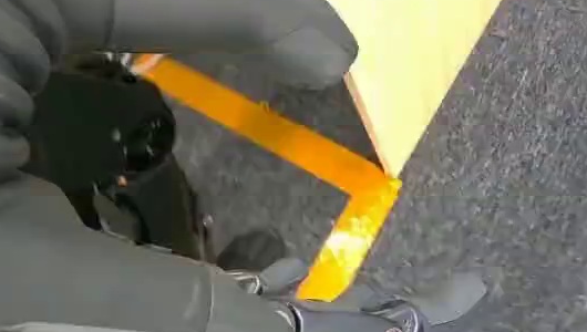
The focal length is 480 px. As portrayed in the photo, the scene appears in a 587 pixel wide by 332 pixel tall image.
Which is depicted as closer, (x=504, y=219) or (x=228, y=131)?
(x=504, y=219)

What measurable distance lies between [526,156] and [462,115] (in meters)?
0.12

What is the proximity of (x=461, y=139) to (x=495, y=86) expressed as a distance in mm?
104

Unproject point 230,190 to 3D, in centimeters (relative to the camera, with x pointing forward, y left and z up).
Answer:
(79.8, 9.8, -4.0)

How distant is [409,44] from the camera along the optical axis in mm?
539

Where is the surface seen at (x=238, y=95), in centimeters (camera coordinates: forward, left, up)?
(87.1, 9.4, 12.5)

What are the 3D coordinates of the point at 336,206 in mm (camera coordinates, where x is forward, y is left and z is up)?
(727, -66, -61)

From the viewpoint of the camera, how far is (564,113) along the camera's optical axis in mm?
659

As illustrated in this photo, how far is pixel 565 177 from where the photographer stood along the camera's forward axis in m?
0.63

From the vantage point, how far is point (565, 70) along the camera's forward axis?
681mm

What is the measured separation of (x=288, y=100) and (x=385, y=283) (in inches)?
13.91

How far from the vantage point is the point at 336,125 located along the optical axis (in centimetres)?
77.9

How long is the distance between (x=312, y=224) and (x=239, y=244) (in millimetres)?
115

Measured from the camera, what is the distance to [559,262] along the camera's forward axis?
0.59 m

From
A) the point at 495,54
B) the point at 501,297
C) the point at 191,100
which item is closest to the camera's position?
the point at 501,297

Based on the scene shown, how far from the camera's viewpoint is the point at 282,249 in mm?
724

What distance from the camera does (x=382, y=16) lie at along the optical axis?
1.512 feet

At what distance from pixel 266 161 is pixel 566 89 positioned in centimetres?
48.1

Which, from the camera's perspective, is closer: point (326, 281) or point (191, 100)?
point (326, 281)

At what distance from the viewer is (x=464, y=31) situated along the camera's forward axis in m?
0.67

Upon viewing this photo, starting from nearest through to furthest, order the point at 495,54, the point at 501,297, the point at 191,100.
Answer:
the point at 501,297 < the point at 495,54 < the point at 191,100

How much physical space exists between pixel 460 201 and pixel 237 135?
0.39m

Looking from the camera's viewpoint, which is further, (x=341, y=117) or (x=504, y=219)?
(x=341, y=117)
